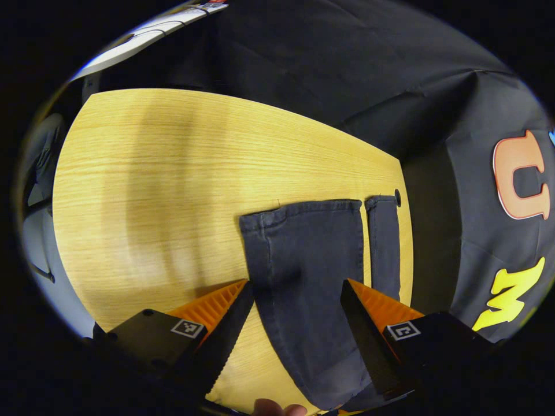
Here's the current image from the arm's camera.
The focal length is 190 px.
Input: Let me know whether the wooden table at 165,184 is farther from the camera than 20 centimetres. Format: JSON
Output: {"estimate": false}
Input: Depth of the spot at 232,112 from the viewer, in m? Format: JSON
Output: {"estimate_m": 0.165}
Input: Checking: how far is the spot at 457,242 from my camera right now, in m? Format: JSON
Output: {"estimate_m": 0.353}
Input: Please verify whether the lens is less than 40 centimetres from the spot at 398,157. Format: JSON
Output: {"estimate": false}
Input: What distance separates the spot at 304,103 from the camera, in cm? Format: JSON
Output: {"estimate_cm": 59.5}
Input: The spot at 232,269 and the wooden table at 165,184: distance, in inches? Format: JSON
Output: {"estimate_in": 3.7}
